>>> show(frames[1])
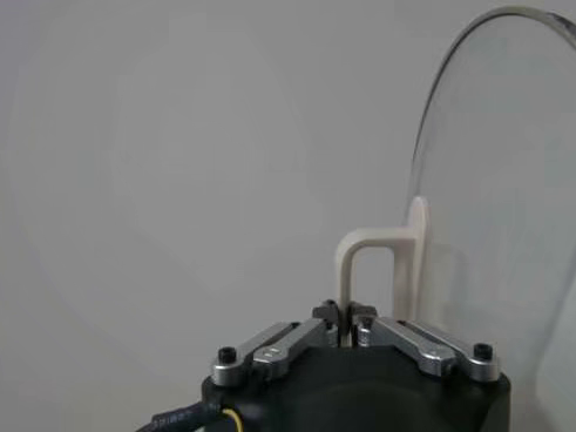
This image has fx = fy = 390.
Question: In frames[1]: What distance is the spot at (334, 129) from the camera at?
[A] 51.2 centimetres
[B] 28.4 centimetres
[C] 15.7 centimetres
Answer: A

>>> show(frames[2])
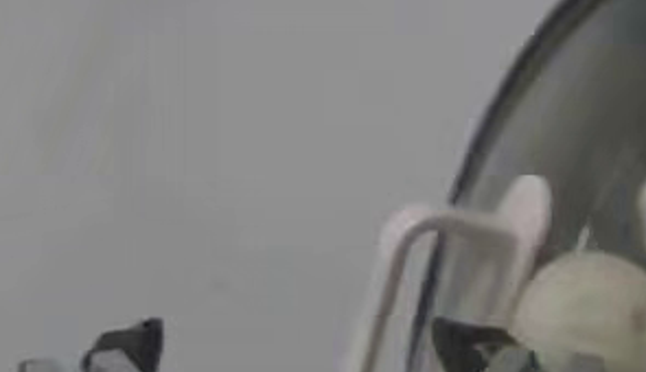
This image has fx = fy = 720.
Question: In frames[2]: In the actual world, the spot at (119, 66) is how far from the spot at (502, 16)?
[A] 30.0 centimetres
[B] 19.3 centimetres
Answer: A

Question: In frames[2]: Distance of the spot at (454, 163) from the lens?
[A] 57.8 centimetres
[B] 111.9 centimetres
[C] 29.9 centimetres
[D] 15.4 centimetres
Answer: A

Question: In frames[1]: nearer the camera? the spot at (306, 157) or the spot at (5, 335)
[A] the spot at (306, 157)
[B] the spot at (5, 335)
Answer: A

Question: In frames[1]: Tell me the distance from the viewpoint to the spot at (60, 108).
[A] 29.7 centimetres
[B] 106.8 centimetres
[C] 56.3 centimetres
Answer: C

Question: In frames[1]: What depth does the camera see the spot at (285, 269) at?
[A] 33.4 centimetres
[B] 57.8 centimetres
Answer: B

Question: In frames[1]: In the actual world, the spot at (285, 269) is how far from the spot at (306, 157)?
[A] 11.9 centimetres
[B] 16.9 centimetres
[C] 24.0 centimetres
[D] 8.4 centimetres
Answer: B

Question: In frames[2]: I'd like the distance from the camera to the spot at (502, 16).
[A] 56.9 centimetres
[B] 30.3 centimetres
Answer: A

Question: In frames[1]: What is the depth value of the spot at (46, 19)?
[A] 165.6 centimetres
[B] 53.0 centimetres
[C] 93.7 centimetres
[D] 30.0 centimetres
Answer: B

